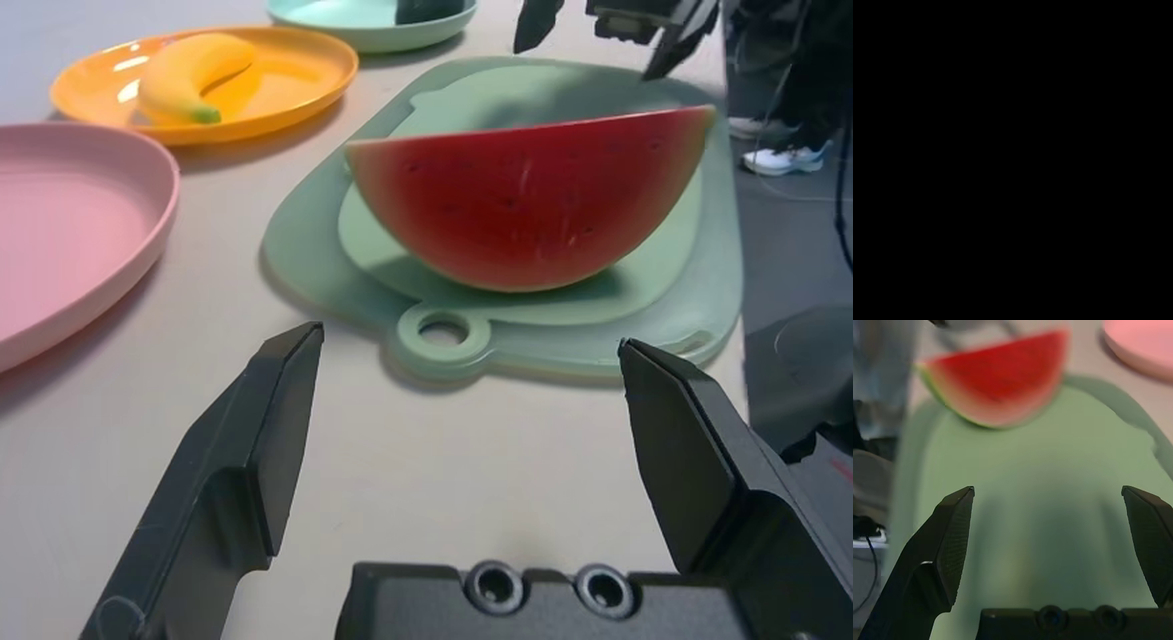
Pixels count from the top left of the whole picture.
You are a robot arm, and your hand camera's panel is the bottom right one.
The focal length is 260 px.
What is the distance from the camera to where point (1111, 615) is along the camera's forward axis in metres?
0.062

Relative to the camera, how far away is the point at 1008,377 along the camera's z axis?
0.210 meters

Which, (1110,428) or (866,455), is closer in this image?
(1110,428)

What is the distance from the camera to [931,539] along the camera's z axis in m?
0.088

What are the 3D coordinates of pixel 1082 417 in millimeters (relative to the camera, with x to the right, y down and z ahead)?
(63, -56, 233)

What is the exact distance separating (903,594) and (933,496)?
0.124m

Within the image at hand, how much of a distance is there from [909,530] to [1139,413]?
213 mm

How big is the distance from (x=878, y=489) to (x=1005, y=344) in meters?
0.274

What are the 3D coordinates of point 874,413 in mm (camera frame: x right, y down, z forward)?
(-611, -292, 1182)

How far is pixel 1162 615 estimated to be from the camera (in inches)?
2.36

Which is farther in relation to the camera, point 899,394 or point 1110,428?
point 899,394

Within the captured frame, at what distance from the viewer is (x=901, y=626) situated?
0.068 meters

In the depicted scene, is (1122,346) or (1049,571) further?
(1122,346)

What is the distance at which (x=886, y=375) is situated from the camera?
1.085 metres

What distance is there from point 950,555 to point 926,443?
0.149 meters

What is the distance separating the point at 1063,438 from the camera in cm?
21.9

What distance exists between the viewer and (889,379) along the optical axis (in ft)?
3.603
